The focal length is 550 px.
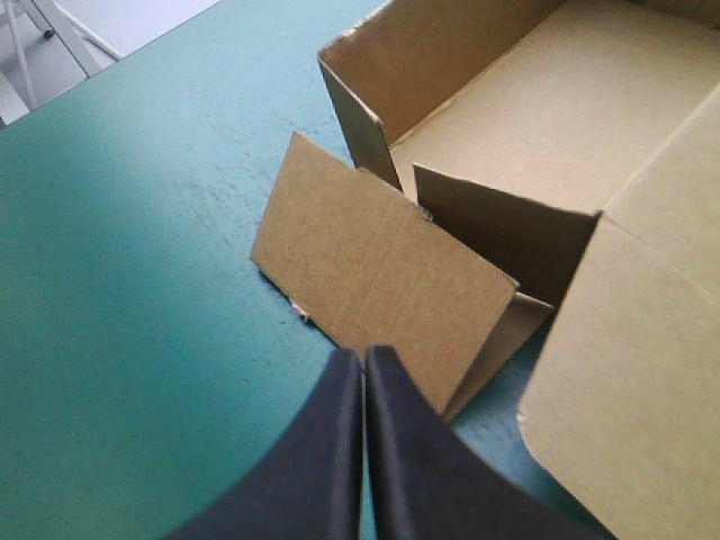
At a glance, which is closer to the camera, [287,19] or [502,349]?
[502,349]

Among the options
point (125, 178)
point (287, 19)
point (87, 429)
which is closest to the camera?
point (87, 429)

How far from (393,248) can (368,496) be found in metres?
0.131

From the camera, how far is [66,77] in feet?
6.714

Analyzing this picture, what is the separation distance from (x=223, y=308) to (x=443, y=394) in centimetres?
16.9

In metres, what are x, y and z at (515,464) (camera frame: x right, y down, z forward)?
(0.081, 0.112, 0.282)

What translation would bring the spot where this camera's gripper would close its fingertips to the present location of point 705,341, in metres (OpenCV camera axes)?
(0.109, 0.000, 0.057)

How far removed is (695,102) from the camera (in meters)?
0.389

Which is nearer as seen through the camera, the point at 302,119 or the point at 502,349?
the point at 502,349

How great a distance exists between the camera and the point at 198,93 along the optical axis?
55.2 centimetres

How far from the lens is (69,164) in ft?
1.736

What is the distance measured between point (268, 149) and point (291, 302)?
0.535 feet

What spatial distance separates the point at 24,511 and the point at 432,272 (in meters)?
0.276

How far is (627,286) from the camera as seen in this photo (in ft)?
0.634

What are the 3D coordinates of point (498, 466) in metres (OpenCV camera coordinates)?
(0.072, 0.113, 0.283)

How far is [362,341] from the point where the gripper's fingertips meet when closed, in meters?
0.212

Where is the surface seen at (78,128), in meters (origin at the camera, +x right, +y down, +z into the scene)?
(-0.278, -0.114, 0.563)

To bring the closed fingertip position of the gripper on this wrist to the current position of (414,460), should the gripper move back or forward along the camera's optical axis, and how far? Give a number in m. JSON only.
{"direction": "back", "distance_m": 0.045}

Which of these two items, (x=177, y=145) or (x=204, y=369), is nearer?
(x=204, y=369)

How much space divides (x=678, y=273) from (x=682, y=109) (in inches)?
10.21

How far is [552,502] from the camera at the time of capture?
0.883ft

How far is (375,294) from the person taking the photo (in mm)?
322

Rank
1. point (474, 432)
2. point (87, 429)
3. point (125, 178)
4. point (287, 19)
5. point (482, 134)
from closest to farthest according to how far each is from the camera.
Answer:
point (474, 432)
point (87, 429)
point (482, 134)
point (125, 178)
point (287, 19)

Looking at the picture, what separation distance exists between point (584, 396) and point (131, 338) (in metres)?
0.301

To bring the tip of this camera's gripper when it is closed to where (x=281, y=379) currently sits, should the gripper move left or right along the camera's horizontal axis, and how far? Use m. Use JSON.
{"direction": "left", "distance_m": 0.047}

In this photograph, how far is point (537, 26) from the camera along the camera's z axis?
1.569ft

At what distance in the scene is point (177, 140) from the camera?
1.688 ft
